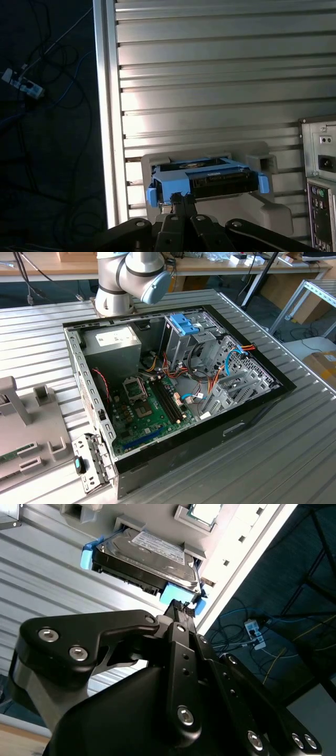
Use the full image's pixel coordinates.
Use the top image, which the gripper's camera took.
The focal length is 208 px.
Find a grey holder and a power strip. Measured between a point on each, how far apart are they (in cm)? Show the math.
Grey holder: at (273, 210), depth ≈ 21.4 cm
Power strip: at (24, 84), depth ≈ 113.1 cm
Offset across the image ≈ 96.2 cm
Depth offset = 113.1 - 21.4 = 91.7 cm
Distance = √(offset across the image² + depth offset²) = √(96.2² + 91.7²) = 132.9 cm
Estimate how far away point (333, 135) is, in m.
0.306
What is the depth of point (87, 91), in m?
1.178
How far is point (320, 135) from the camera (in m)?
0.330
